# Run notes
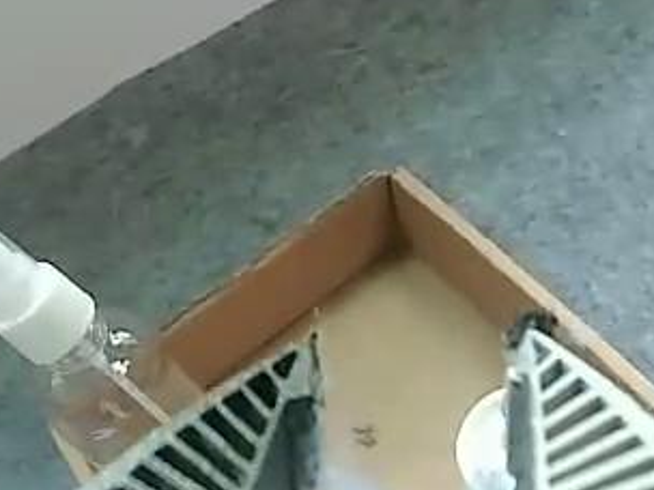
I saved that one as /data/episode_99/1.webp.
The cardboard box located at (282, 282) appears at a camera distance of 14.2 in.
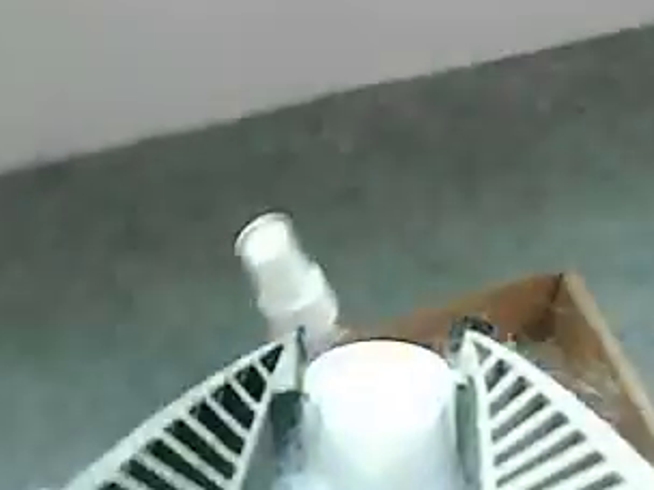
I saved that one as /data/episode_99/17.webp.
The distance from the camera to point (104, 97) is 19.9 in.
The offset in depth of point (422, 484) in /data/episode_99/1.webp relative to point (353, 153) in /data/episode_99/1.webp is -3.6 in.
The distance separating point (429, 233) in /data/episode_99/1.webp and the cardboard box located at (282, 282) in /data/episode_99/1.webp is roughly 2.3 in.
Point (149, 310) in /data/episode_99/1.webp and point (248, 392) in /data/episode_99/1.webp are 11.1 in apart.
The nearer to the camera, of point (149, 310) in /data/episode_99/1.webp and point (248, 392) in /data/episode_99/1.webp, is point (248, 392) in /data/episode_99/1.webp.
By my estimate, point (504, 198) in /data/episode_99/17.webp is 19.5 in from the camera.
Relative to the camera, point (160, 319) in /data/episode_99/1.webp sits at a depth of 15.6 in.
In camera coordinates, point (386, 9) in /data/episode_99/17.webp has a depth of 19.8 in.
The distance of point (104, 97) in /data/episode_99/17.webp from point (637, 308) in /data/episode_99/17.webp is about 11.3 in.
